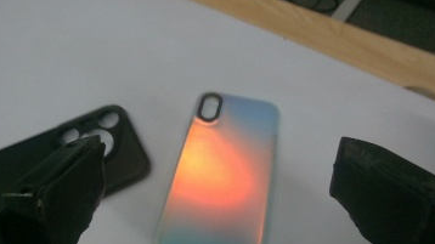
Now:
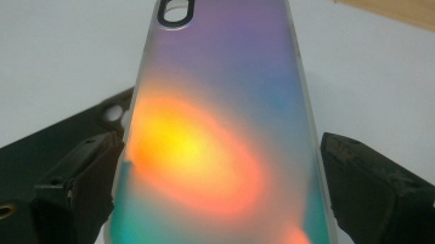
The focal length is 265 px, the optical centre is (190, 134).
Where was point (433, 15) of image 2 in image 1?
[365, 55]
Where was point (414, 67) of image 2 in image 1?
[348, 101]
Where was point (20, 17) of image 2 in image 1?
out of view
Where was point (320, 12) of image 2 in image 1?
[271, 47]
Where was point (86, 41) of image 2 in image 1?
[49, 63]
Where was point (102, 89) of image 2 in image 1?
[61, 111]
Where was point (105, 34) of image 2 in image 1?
[68, 56]
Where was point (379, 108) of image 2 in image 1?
[318, 138]
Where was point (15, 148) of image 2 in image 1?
out of view
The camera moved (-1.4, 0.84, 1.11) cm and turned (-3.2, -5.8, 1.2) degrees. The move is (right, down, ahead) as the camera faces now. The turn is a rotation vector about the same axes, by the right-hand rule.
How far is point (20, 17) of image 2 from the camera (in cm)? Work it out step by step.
In image 1: out of view, so can't triangulate
Depth ≈ 31.1 cm
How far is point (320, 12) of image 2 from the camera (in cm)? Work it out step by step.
In image 1: (271, 47)
Lens distortion: small
Corrected for the turn = (271, 47) rotated by (3.2, 5.8, -1.2) degrees = (301, 25)
Parallax in x = 301 - 320 = -19 px
Pixels from centre = 301 - 190 = 111 px
Depth = (focal length * move right - pixels from centre * move ahead) / parallax = (265 * (-1.4) - 111 * 1.11) / (-19) = (-371 - 123.21) / (-19) = -494.21 / (-19) = 26.0 cm
